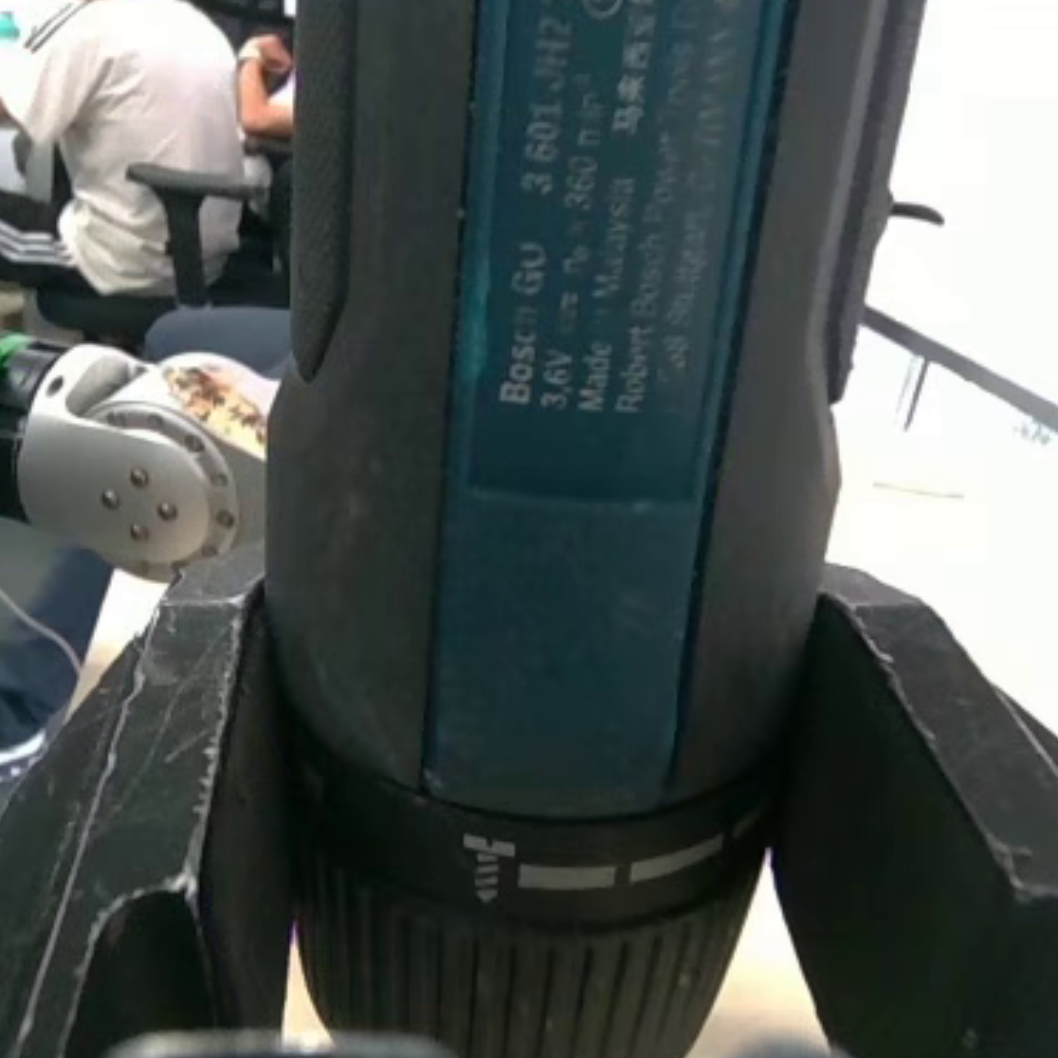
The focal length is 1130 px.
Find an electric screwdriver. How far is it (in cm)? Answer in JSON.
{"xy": [607, 29], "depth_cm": 5.7}
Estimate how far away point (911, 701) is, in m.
0.07
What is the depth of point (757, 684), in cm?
7.2
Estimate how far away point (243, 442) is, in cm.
29.5
